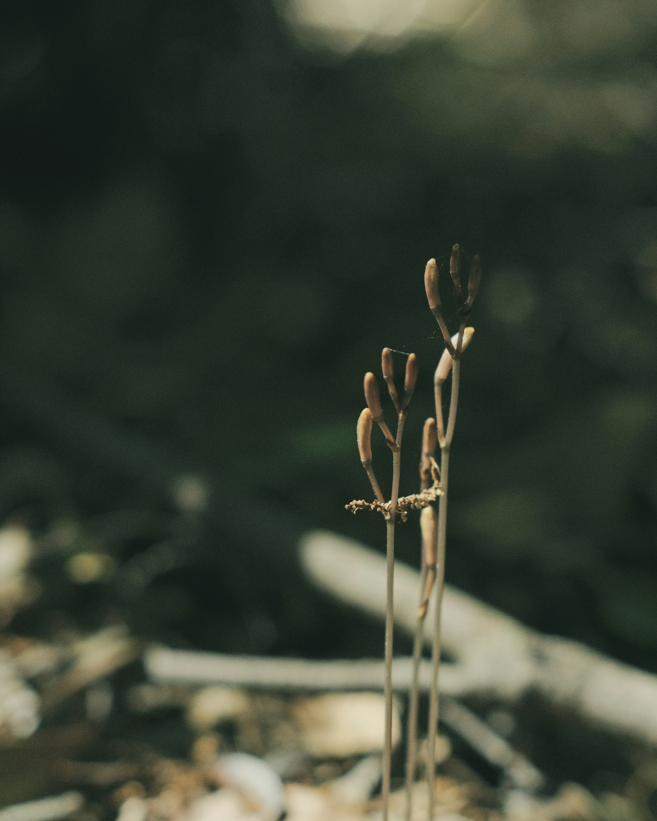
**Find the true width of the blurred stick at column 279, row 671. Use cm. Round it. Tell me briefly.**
It measures about 1 cm.

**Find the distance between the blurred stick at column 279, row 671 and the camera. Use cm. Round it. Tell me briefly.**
Its depth is about 40 cm.

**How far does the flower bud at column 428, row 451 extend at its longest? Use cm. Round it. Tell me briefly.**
2 cm.

